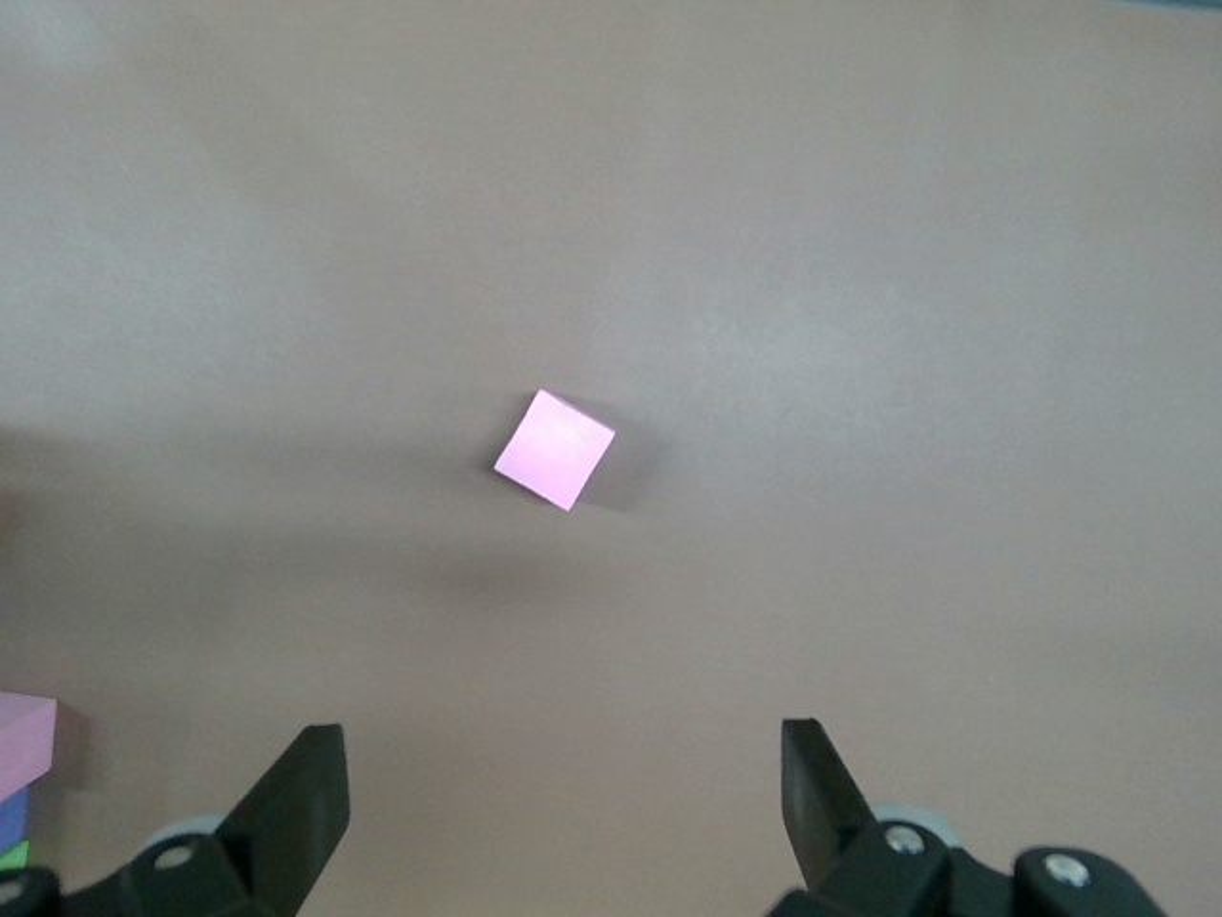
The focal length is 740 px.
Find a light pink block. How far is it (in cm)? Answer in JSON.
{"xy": [554, 453], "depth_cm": 49.9}
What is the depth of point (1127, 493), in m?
0.544
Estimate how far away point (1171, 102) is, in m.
0.518
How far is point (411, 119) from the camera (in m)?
0.538
